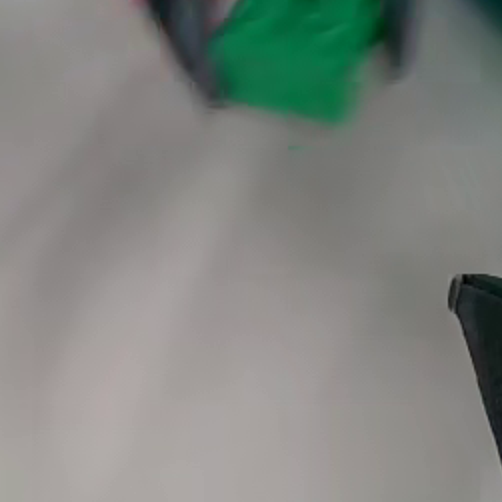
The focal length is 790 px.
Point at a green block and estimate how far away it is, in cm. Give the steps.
Location: (291, 47)
Opposite edges: (223, 24), (364, 54)
Apparent size = sqrt((364 - 223)^2 + (54 - 24)^2) = 144 px
Physical size ≈ 3.6 cm
Depth = focal length * physical size / apparent size = 790 * 3.6 / 144 = 19.8 cm
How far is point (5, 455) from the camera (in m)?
0.181
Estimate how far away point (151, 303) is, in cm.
20.4
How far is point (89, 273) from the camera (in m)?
0.212
